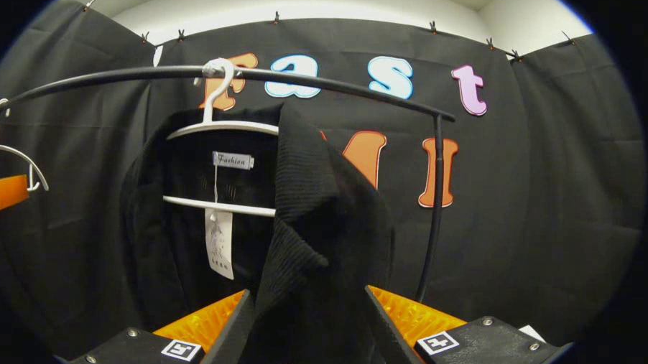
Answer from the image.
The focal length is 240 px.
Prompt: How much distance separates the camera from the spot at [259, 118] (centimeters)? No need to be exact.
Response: Estimated at 23 cm.

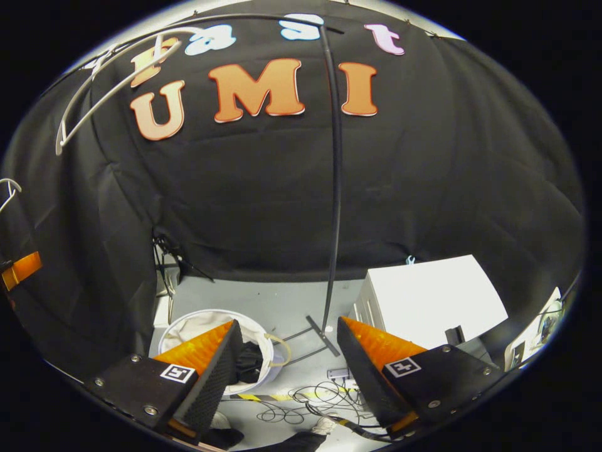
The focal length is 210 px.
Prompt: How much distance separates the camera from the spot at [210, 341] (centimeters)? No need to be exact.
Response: Estimated at 10 cm.

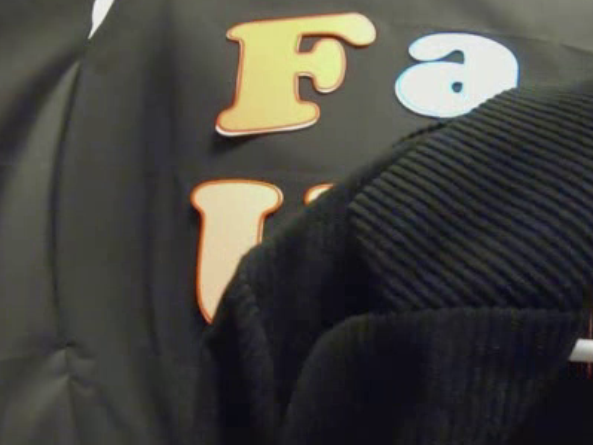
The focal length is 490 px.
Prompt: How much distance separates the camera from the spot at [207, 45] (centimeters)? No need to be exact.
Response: Estimated at 89 cm.

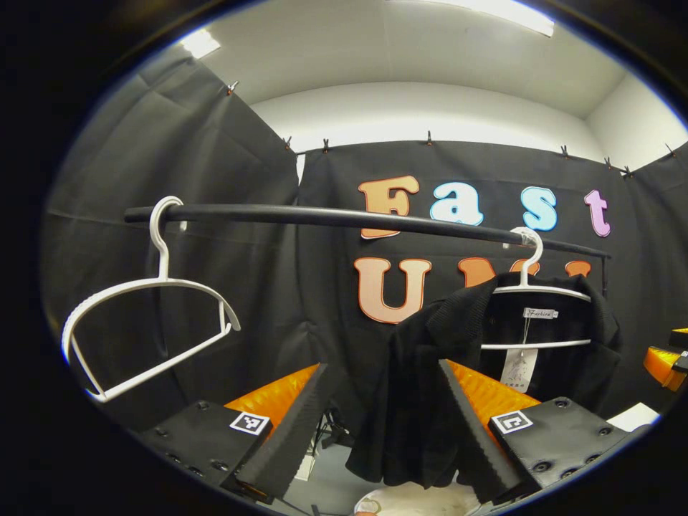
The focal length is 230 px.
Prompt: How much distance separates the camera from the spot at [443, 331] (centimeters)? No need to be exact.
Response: Estimated at 27 cm.

